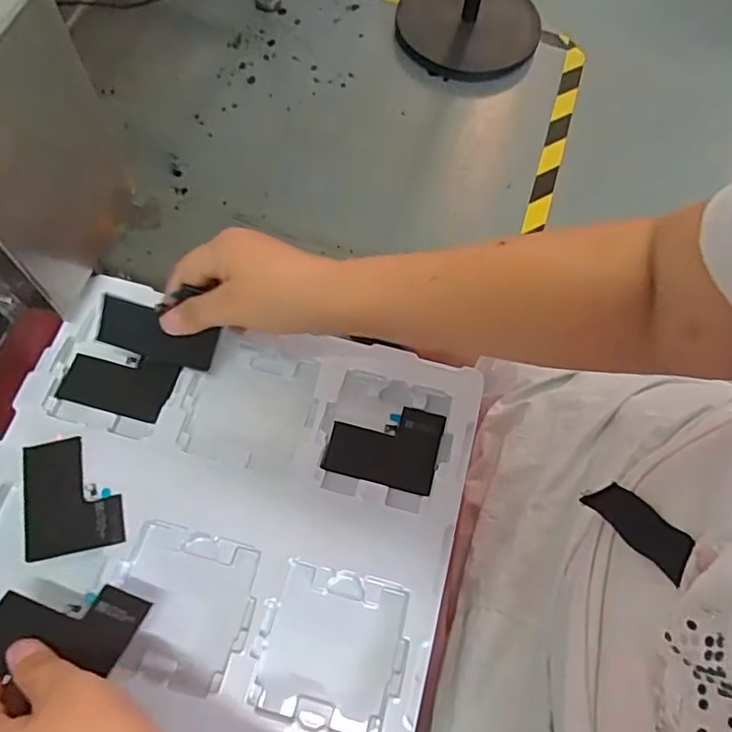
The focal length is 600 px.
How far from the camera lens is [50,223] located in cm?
108.0

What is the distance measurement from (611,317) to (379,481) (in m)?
0.189

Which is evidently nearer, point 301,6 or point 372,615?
point 372,615

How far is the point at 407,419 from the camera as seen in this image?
436 millimetres

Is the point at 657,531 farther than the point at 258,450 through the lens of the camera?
No

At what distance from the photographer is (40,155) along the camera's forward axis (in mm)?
1034

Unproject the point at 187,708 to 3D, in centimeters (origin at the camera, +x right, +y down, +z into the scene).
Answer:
(-10.3, 19.9, 34.1)

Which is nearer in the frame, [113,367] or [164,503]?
[164,503]

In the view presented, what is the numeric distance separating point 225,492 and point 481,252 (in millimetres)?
228

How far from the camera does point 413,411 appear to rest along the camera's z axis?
17.25 inches

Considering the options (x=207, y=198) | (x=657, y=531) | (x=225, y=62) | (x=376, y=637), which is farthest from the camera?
(x=225, y=62)

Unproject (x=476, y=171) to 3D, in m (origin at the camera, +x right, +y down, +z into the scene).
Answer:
(0.241, -0.420, 1.299)

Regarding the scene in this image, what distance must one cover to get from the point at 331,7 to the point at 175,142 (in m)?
0.549

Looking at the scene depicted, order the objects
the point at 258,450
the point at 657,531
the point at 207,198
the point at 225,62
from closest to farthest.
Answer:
1. the point at 657,531
2. the point at 258,450
3. the point at 207,198
4. the point at 225,62

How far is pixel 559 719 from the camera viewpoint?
0.348m

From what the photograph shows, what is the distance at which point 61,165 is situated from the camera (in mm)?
1069

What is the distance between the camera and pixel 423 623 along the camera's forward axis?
37.4cm

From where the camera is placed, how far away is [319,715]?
0.352m

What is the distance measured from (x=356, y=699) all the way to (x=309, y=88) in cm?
128.5

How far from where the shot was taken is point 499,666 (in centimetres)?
38.5

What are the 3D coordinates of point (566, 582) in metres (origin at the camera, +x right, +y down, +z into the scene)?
(0.136, 0.148, 0.399)

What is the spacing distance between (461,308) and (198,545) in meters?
0.230

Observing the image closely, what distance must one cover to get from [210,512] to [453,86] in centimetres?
125.2
